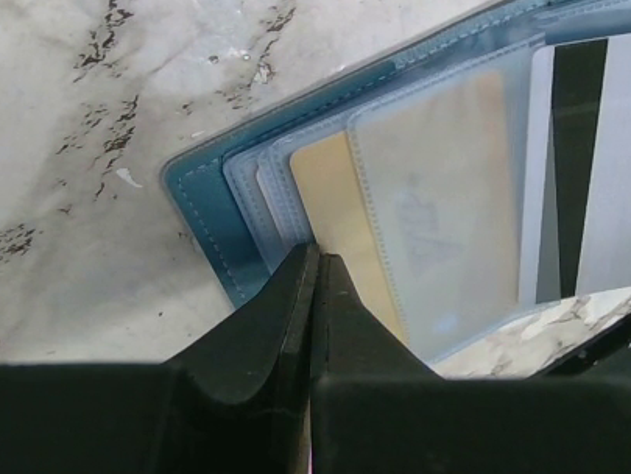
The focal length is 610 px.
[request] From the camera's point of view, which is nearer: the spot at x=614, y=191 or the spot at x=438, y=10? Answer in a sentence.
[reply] For the spot at x=614, y=191 versus the spot at x=438, y=10, closer to the camera is the spot at x=438, y=10.
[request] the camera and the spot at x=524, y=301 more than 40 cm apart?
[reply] no
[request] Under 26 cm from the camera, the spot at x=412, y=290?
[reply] yes
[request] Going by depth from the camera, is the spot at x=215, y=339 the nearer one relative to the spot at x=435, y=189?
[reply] yes
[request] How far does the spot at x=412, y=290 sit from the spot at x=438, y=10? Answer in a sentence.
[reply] Going straight from the spot at x=438, y=10 to the spot at x=412, y=290 covers 7.5 cm.
